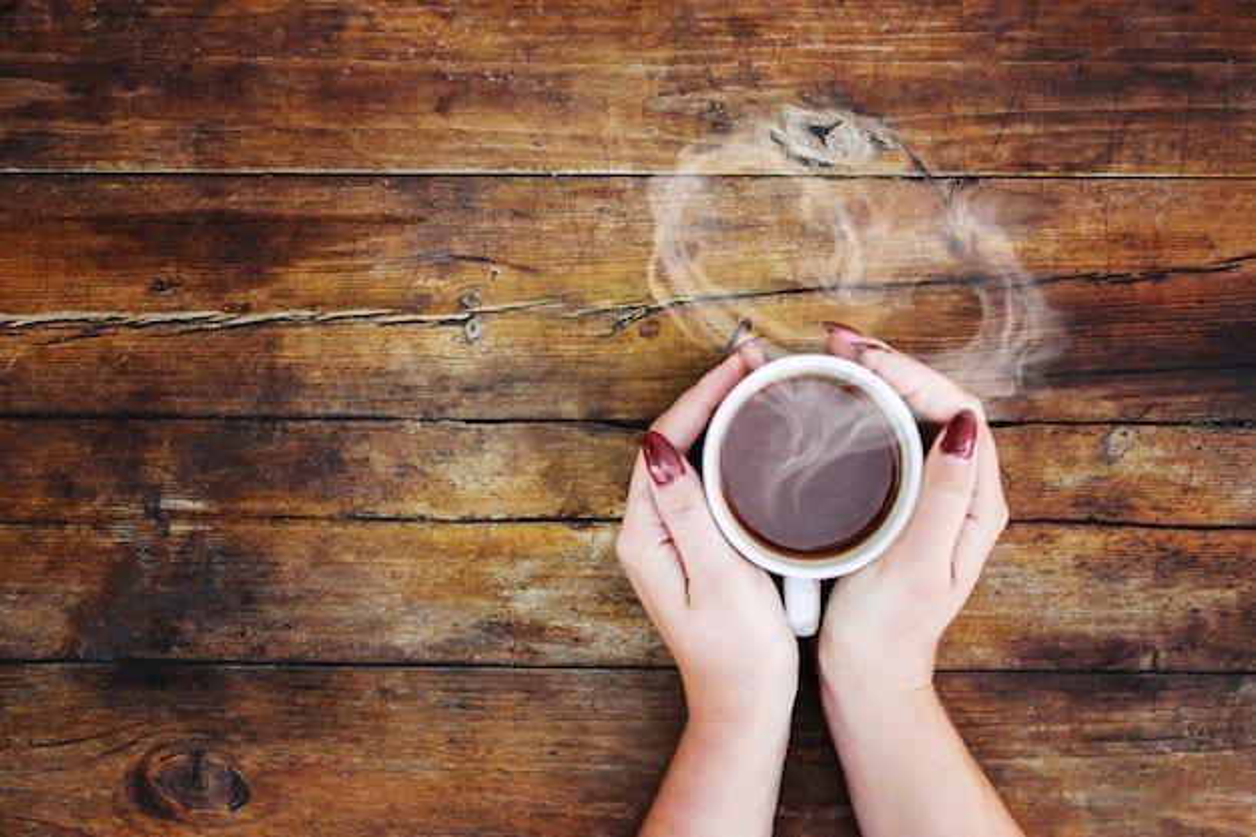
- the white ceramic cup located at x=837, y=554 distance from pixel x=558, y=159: 8.6 inches
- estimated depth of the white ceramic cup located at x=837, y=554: 23.8 inches
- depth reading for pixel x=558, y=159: 26.5 inches
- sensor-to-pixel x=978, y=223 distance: 26.4 inches
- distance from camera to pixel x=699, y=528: 24.4 inches
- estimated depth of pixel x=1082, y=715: 26.5 inches
